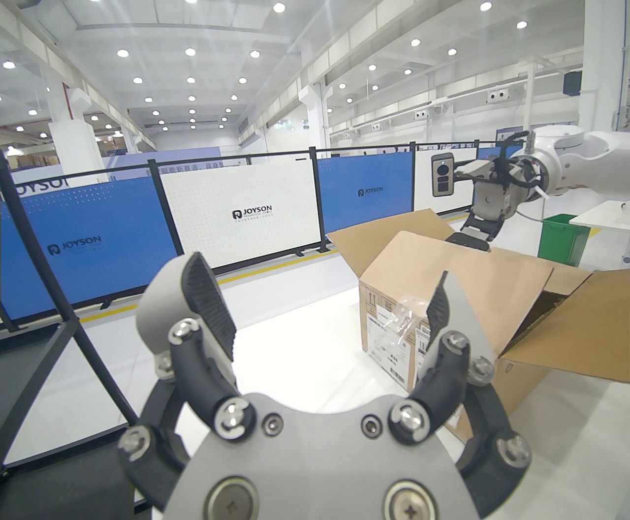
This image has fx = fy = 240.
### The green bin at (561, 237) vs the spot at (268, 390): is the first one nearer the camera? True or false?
false

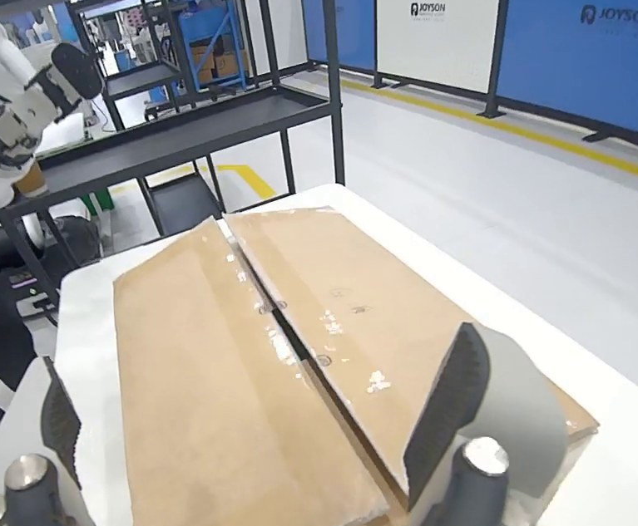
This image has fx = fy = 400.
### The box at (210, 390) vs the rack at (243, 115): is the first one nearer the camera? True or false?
true

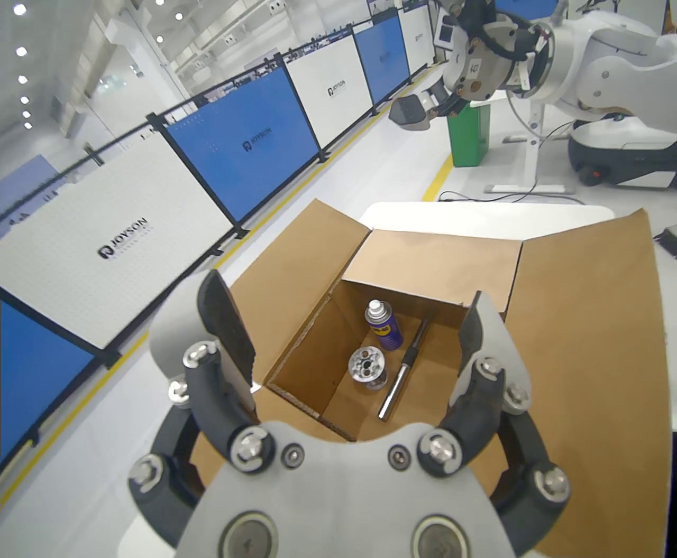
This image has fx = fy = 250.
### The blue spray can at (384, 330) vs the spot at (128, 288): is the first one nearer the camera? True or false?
true

